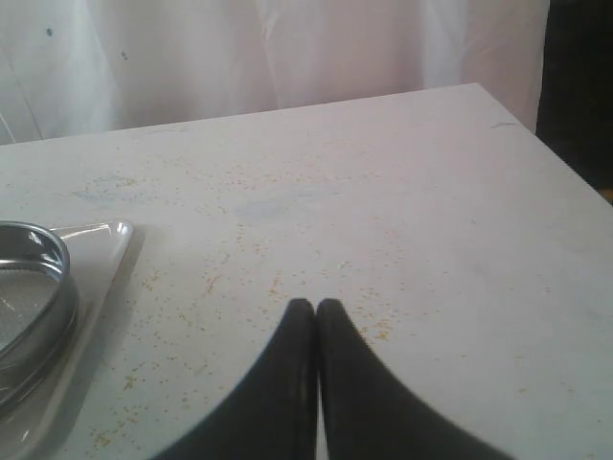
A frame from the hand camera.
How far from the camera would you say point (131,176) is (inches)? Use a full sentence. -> From the lens, point (131,176) is about 22.4 inches away.
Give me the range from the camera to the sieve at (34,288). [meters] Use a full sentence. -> From where the picture was taken, the sieve at (34,288) is about 0.399 meters away.
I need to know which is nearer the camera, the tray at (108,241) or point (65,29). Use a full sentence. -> In the depth comparison of the tray at (108,241) and point (65,29), the closer one is the tray at (108,241).
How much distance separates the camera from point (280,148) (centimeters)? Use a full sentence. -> The depth of point (280,148) is 59.0 centimeters.
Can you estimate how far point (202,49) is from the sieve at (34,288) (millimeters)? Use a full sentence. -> The actual distance between the sieve at (34,288) and point (202,49) is close to 447 millimeters.
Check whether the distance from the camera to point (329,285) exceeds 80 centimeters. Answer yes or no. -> no
